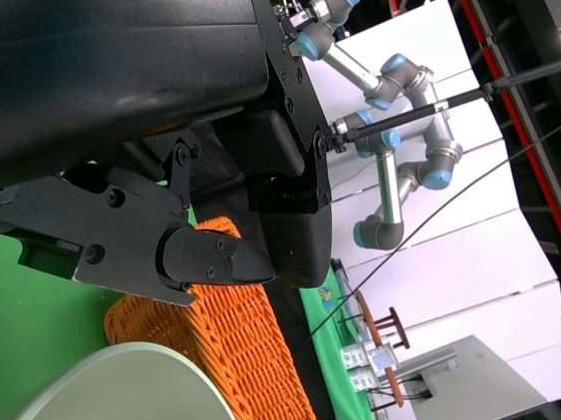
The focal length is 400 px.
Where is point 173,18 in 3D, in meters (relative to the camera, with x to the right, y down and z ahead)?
(-0.018, -0.033, 0.066)

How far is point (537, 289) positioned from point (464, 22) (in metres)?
3.20

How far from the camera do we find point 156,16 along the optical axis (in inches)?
2.46

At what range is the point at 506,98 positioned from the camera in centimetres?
366.6

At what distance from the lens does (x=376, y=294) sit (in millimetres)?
2075

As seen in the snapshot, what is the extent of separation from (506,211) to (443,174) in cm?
56.0

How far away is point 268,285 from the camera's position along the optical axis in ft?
2.93

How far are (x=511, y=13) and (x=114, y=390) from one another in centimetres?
430.2

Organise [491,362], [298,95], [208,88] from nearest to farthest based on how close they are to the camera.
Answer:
[208,88]
[298,95]
[491,362]

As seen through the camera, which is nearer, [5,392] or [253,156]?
[253,156]

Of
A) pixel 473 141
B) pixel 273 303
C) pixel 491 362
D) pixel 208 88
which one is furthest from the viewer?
pixel 473 141

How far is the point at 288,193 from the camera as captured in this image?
0.452 feet

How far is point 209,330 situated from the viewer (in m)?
0.25

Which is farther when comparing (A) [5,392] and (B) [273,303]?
(B) [273,303]

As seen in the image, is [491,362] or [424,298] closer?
[491,362]

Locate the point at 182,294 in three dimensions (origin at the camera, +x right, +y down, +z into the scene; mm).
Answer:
(-29, 25, 117)

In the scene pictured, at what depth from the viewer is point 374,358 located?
0.96 meters

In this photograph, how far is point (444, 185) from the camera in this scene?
166.6 cm

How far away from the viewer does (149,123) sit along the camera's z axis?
0.07 m

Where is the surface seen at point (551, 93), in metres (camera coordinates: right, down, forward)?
(2.343, -1.007, 3.355)

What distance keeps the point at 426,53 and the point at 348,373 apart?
5.336 feet

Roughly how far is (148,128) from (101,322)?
0.27m

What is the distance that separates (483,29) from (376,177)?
2.58m
